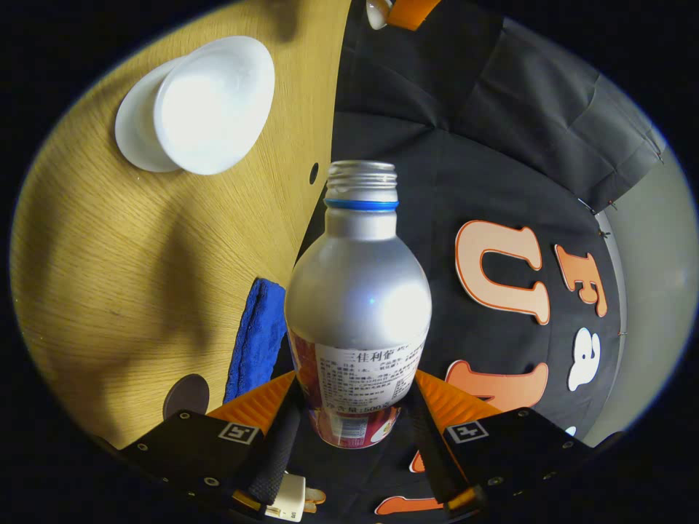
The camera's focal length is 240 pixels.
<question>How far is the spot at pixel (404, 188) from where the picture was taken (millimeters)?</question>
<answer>549 millimeters.</answer>
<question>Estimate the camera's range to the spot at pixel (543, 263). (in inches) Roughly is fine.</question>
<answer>19 inches.</answer>
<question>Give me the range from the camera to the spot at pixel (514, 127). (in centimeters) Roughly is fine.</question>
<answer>53 centimeters.</answer>
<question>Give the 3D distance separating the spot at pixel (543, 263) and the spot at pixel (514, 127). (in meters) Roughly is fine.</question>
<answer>0.54 meters.</answer>
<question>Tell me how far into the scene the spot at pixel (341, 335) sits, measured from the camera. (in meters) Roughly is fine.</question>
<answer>0.07 meters.</answer>
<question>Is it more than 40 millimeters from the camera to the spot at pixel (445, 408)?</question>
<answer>Yep.</answer>
